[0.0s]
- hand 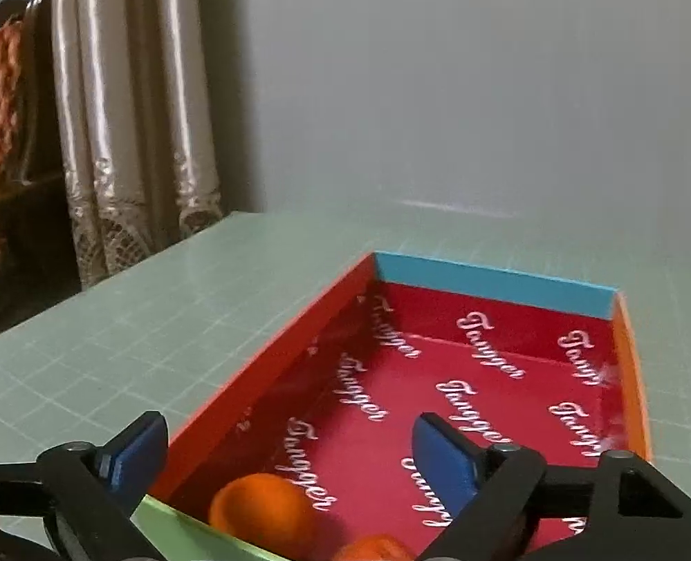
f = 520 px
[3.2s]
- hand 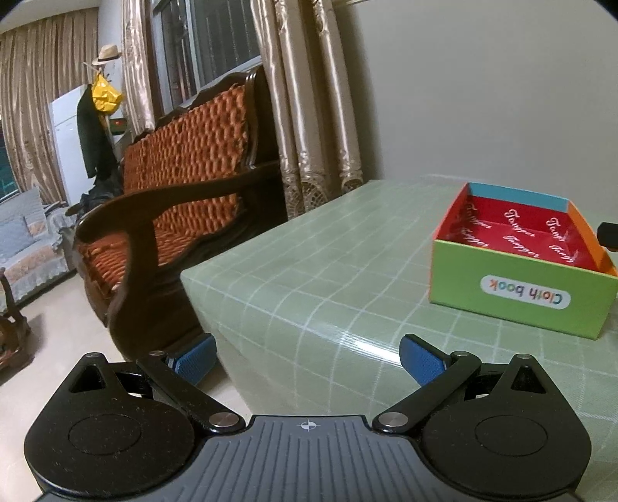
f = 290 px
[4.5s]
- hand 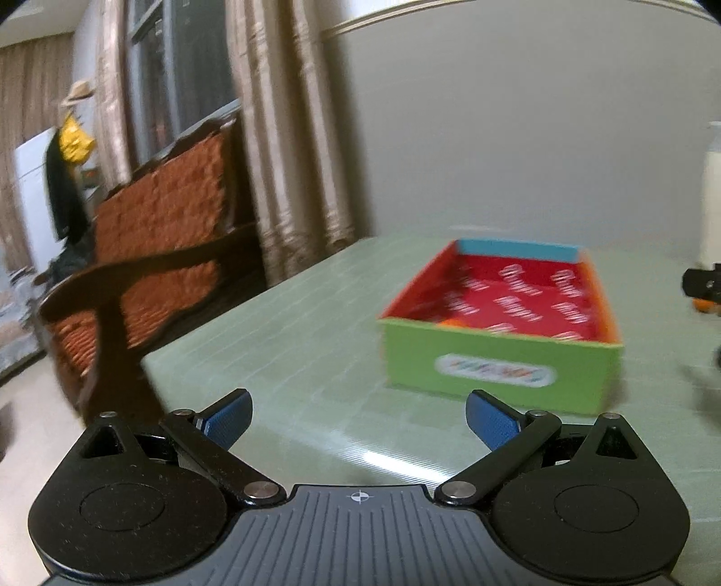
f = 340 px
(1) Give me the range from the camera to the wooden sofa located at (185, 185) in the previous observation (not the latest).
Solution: I'd say 60.2 cm.
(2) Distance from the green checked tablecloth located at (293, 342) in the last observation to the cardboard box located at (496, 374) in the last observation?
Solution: I get 21.3 cm.
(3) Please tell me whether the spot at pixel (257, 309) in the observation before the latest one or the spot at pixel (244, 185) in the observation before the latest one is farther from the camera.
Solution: My answer is the spot at pixel (244, 185) in the observation before the latest one.
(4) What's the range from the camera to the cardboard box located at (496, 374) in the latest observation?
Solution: About 21.2 cm from the camera.
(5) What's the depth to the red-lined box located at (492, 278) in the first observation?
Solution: About 32.7 cm from the camera.
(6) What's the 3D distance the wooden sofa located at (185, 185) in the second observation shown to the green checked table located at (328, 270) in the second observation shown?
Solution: It comes to 45.8 cm.
